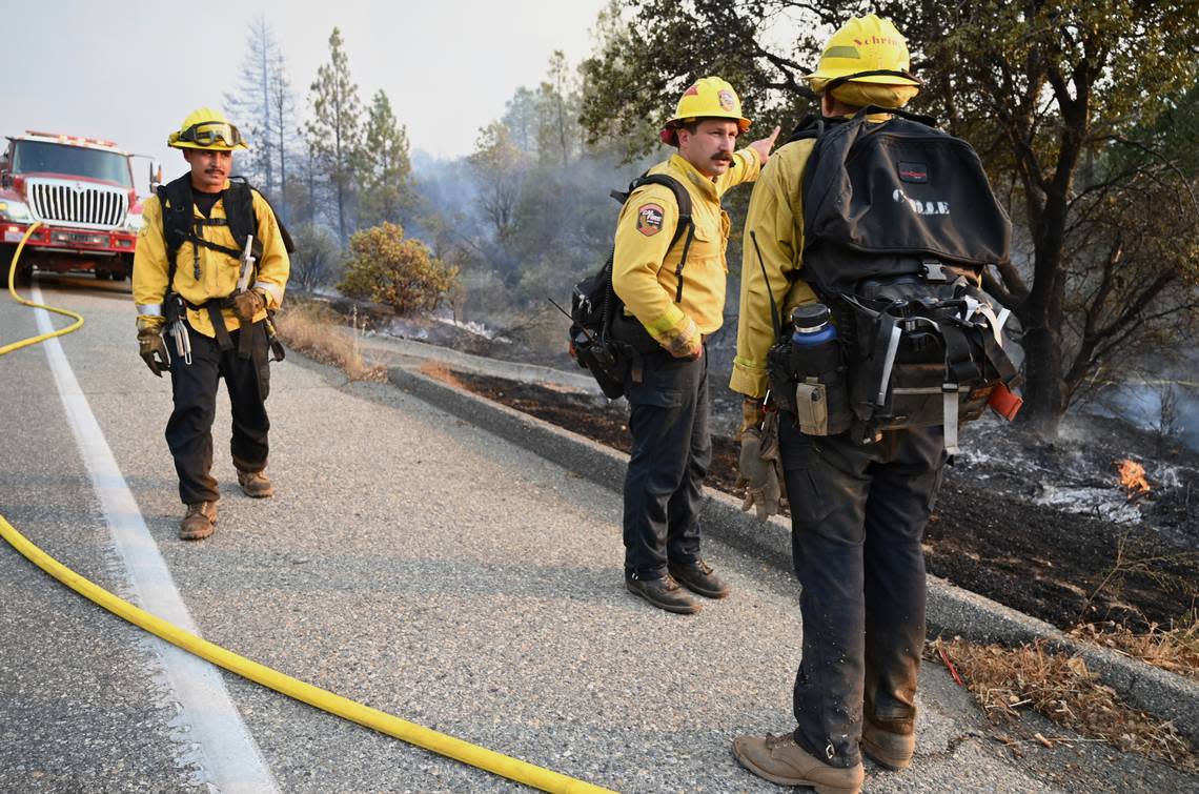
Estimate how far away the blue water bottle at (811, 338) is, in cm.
233.6
